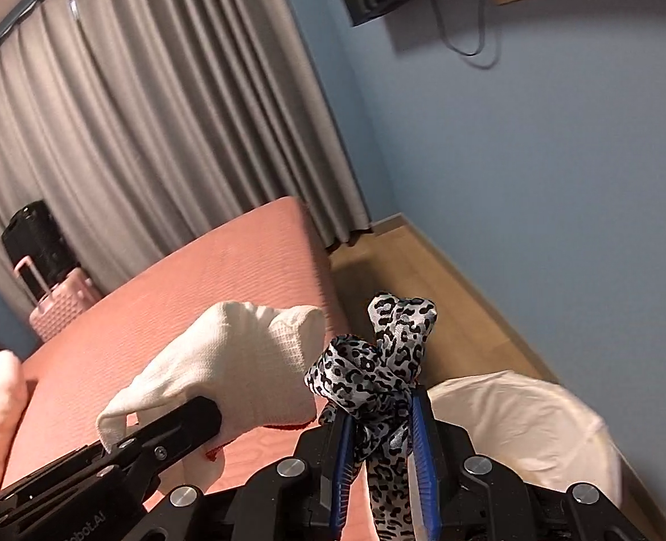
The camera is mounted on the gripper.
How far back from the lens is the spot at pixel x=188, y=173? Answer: 1.614 meters
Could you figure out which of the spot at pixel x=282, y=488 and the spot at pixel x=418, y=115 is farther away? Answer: The spot at pixel x=418, y=115
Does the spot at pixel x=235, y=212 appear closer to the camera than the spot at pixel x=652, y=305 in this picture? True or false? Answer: False
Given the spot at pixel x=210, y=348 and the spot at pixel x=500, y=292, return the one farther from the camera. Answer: The spot at pixel x=500, y=292
